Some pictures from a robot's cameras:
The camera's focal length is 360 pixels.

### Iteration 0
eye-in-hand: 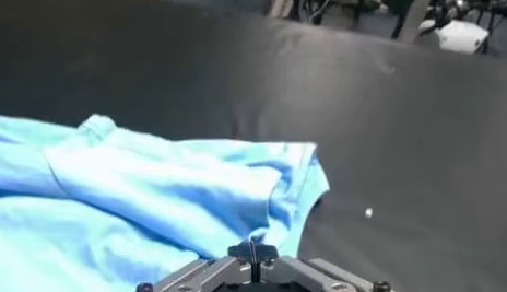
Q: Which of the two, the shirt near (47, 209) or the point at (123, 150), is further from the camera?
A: The point at (123, 150).

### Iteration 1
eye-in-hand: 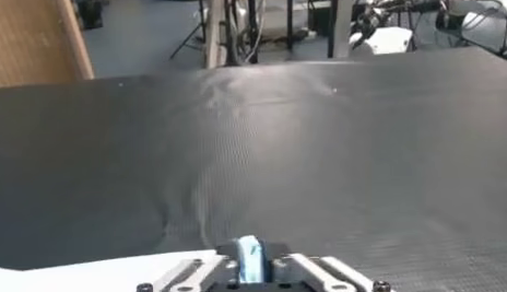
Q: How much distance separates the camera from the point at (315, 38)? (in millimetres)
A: 3584 mm.
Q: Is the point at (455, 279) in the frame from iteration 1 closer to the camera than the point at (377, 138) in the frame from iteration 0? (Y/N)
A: Y.

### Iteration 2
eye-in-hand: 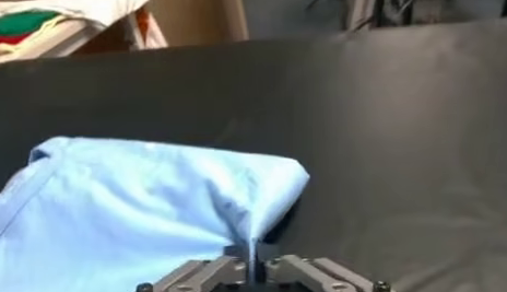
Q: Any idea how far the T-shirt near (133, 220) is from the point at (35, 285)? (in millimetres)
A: 76 mm.
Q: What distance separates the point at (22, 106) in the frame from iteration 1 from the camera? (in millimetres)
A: 443 mm.
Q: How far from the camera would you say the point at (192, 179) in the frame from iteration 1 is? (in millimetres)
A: 296 mm.
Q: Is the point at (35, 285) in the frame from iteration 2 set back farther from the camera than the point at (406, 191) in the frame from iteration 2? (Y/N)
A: N.
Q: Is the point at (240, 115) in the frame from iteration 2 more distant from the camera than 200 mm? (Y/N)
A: Y.
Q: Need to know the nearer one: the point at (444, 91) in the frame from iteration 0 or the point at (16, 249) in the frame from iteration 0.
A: The point at (16, 249) in the frame from iteration 0.
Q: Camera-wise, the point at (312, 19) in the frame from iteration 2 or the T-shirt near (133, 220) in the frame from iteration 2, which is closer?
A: The T-shirt near (133, 220) in the frame from iteration 2.
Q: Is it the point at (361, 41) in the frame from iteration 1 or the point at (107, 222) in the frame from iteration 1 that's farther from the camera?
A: The point at (361, 41) in the frame from iteration 1.
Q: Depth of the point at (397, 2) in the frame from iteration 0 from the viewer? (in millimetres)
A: 3532 mm.
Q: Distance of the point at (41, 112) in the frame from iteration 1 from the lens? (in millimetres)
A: 427 mm.
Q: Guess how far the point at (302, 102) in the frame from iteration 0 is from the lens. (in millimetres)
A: 395 mm.
